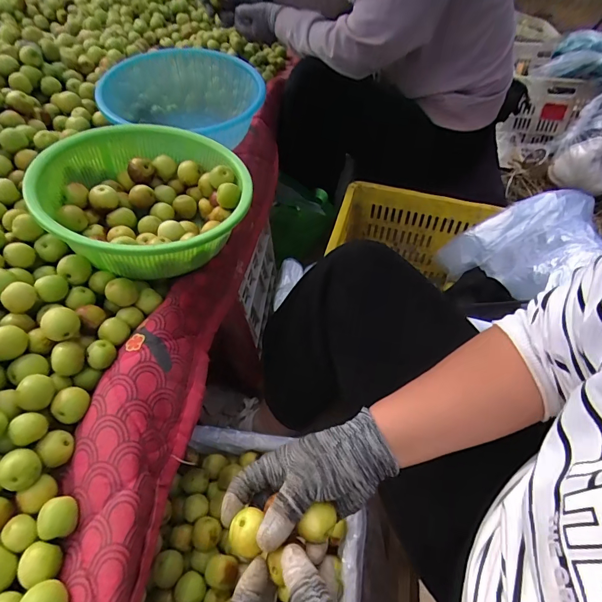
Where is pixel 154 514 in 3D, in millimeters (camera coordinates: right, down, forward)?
(-147, 213, 401)

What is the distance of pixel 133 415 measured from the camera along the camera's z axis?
40.4 cm

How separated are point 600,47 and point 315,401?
1.26 metres

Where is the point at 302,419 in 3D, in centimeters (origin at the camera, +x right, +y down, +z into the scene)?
(0.2, 18.5, 63.0)

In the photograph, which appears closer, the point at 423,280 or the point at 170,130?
the point at 423,280

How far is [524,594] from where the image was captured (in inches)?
10.04

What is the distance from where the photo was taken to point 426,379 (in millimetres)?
364

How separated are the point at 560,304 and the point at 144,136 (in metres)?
0.61

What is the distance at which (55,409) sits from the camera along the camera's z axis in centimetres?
39.9

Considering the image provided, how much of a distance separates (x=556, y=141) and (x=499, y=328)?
4.098ft

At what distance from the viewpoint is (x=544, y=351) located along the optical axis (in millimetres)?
324

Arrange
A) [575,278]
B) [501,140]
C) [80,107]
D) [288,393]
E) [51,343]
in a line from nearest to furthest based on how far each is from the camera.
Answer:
[575,278] → [51,343] → [288,393] → [80,107] → [501,140]

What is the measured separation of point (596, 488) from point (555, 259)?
692mm

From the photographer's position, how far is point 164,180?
0.64m

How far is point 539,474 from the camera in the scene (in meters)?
0.25

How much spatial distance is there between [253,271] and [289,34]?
0.86 metres

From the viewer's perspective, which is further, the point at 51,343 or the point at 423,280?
the point at 423,280

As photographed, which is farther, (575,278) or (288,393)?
(288,393)

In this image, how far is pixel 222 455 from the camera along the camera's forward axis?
0.58 m

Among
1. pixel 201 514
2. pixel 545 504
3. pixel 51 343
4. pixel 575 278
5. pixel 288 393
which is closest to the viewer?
pixel 545 504

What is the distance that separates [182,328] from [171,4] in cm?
149.4

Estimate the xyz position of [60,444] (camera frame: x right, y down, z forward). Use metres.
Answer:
(-0.231, 0.138, 0.386)

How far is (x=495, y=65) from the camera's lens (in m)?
0.76
